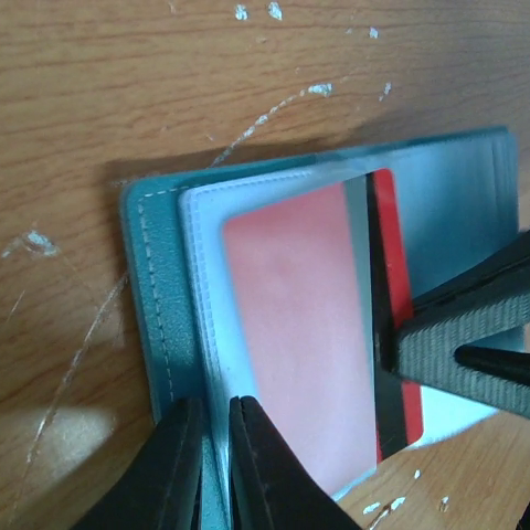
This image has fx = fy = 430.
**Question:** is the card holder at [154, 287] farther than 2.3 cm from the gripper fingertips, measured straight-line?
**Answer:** yes

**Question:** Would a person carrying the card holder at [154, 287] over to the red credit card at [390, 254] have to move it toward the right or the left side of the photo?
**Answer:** right

